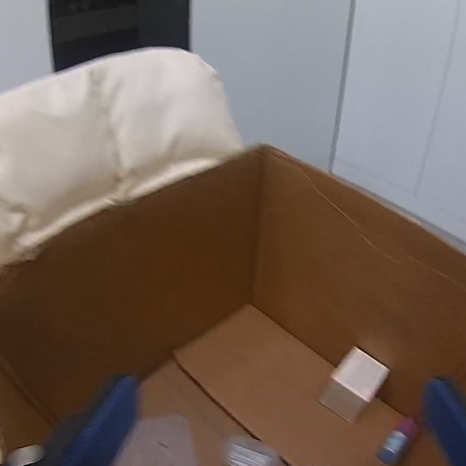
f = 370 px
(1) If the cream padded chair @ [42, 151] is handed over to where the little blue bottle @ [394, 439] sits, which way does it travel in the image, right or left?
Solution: Right.
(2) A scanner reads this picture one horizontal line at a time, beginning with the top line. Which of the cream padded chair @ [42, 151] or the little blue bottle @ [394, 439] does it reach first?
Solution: The cream padded chair.
